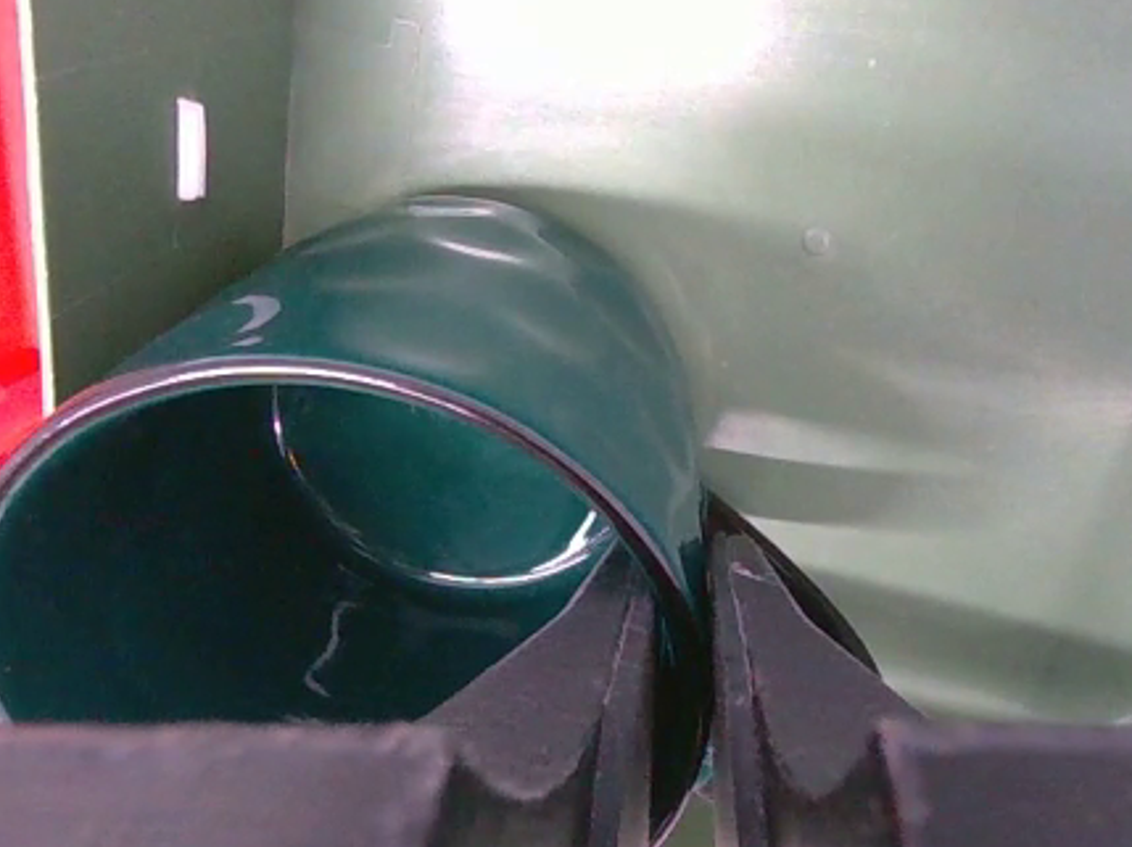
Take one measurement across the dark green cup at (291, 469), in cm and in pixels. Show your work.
Physical size ≈ 7.3 cm
Edges: (39, 430), (701, 534)
Size in the image = √((701 - 39)² + (534 - 430)²) = 670 px
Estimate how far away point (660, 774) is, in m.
0.124
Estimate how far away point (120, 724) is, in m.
0.141
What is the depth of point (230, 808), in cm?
3.2
